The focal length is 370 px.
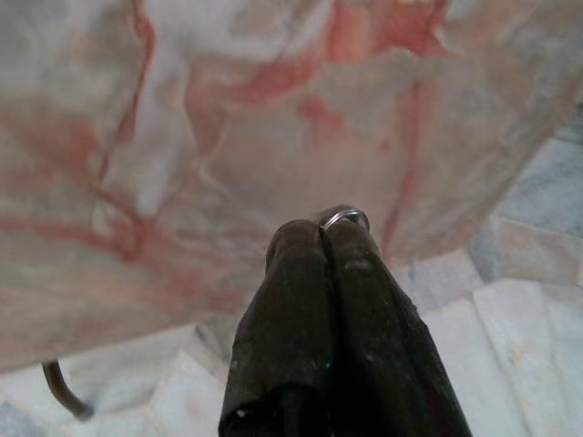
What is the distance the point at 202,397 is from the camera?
2.298 ft

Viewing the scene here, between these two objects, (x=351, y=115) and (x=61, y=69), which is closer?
(x=61, y=69)

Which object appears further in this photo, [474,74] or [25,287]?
[25,287]

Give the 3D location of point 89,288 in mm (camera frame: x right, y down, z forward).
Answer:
(-198, 74, 364)

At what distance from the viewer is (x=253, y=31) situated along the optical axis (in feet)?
0.646

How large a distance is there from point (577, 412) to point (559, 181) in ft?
1.734

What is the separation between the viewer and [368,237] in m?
0.087

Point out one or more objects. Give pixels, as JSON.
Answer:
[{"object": "small silver key ring", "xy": [344, 216]}]

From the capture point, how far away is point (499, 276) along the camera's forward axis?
809 millimetres

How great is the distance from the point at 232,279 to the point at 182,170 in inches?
7.92

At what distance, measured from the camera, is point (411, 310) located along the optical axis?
0.064 meters

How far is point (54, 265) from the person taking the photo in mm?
317

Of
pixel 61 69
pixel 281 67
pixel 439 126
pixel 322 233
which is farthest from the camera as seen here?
pixel 439 126

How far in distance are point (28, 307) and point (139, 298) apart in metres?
0.102

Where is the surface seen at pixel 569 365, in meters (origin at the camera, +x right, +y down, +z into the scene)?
(0.558, 0.303, 0.723)

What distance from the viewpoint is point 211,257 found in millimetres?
379

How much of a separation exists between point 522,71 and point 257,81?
0.703 feet

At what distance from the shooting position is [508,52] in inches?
10.38
